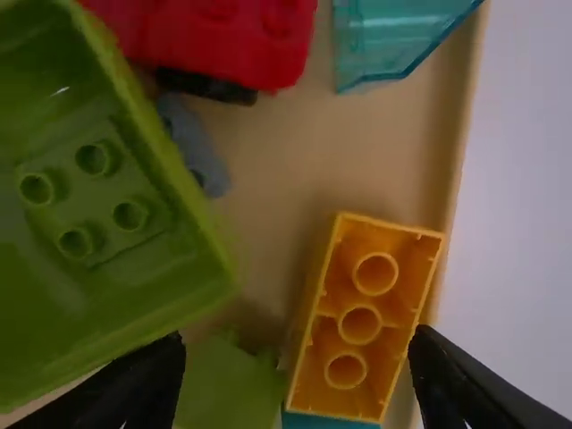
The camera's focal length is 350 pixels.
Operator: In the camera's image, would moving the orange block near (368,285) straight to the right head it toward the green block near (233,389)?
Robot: no
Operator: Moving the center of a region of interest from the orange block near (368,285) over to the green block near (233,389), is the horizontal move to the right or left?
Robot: left
